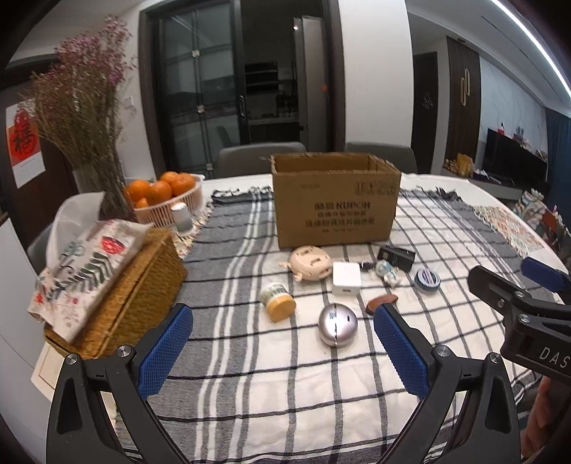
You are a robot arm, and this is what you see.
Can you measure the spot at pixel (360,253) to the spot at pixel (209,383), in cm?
33.8
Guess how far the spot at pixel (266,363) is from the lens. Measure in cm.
24.0
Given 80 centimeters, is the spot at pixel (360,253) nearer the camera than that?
yes
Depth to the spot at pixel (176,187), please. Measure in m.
0.517
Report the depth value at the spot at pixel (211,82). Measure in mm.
1293
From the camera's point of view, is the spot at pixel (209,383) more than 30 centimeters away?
no
